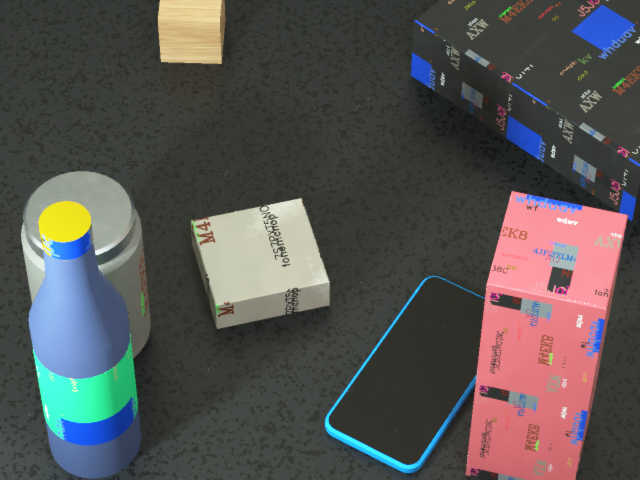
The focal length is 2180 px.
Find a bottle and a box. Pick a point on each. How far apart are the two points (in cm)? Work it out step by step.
Bottle: pixel (83, 351), depth ~ 130.0 cm
Box: pixel (260, 263), depth ~ 148.2 cm
Difference in the image plane ~ 11.3 cm
Depth difference = 148.2 - 130.0 = 18.2 cm
Total distance = sqrt(difference in the image plane**2 + depth difference**2) = sqrt(11.3**2 + 18.2**2) = 21.4 cm
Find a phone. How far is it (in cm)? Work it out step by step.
Pixel: (413, 377)
Edge pixels: (376, 346), (463, 403)
Size in the image = sqrt((463 - 376)**2 + (403 - 346)**2) = 104 px
True size ~ 7.2 cm
Depth = focal length * true size / size in the image = 2180 * 7.2 / 104 = 150.9 cm
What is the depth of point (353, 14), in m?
1.664
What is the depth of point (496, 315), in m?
1.269
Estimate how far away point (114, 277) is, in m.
1.381
